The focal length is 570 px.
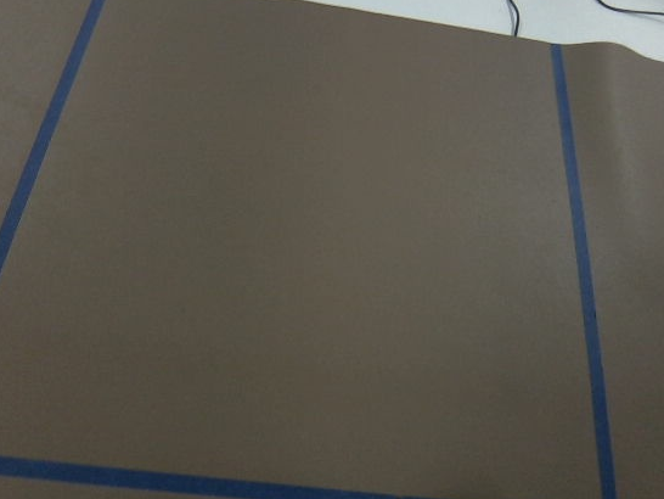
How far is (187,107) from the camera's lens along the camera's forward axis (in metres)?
0.399

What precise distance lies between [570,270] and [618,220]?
59 millimetres

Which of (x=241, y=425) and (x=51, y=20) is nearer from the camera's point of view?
(x=241, y=425)

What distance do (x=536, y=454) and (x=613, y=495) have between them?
52 mm

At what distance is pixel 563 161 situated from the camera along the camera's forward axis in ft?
1.376

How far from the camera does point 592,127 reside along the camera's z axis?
434 mm

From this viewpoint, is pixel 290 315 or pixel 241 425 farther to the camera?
pixel 290 315

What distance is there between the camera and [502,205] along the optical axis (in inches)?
15.77

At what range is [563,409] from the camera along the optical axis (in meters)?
0.354

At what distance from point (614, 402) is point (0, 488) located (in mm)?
363

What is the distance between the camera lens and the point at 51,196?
0.365m

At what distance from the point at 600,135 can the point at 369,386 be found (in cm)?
26.6

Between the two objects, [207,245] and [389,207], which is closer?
[207,245]

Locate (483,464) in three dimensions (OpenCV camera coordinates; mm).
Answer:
(90, 128, 338)

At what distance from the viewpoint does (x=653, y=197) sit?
41.7 centimetres

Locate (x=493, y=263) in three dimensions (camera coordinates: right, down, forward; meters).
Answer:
(0.110, 0.010, 0.384)

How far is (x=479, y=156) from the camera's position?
0.413m

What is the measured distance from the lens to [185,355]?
0.340 m

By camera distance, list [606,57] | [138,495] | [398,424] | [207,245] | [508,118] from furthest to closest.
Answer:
[606,57] > [508,118] > [207,245] > [398,424] > [138,495]

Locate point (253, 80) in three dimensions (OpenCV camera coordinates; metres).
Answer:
(-0.057, -0.123, 0.413)

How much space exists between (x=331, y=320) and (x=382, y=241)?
0.213 ft

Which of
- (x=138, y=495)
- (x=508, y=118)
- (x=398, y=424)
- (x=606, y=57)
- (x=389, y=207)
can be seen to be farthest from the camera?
(x=606, y=57)
